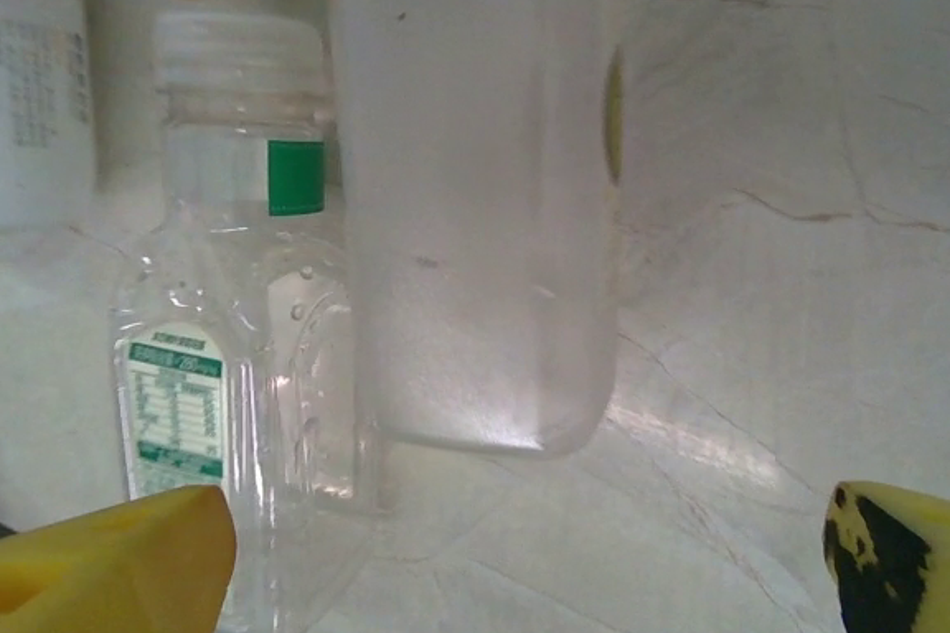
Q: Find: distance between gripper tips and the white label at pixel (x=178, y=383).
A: 0.102m
